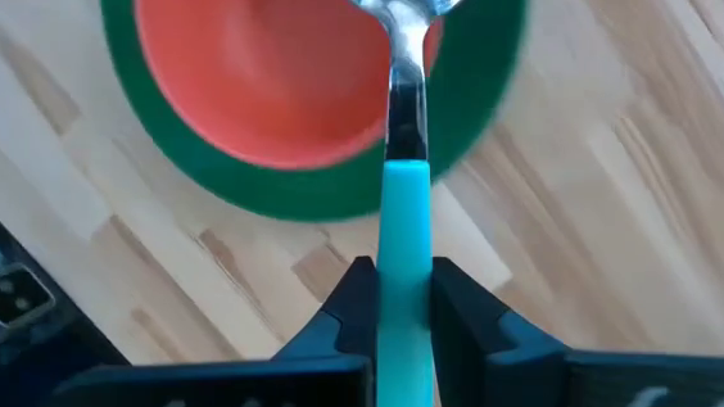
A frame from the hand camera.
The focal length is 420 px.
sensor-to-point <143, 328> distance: 360 mm
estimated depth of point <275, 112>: 266 mm
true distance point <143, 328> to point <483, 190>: 307 mm
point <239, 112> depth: 255 mm
